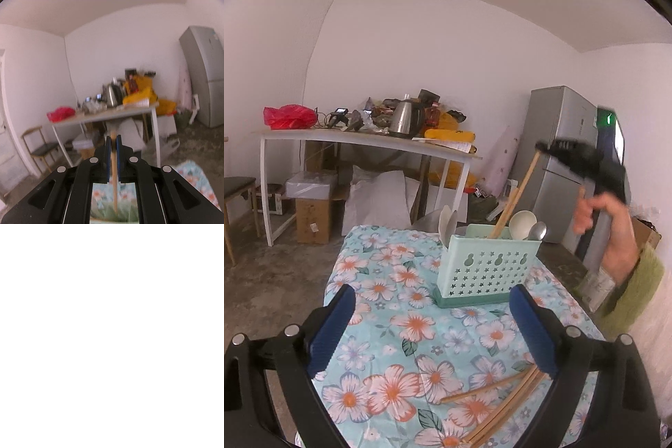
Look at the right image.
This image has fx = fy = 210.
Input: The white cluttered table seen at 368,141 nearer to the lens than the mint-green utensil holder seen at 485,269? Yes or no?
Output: No
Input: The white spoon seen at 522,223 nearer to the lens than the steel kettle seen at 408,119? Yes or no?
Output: Yes
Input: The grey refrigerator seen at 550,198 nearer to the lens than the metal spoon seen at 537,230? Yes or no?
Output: No
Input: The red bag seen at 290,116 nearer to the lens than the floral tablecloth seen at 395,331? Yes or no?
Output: No
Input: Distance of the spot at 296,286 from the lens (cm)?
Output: I'd say 81.2 cm.
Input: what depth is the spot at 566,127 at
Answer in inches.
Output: About 63.2 in.
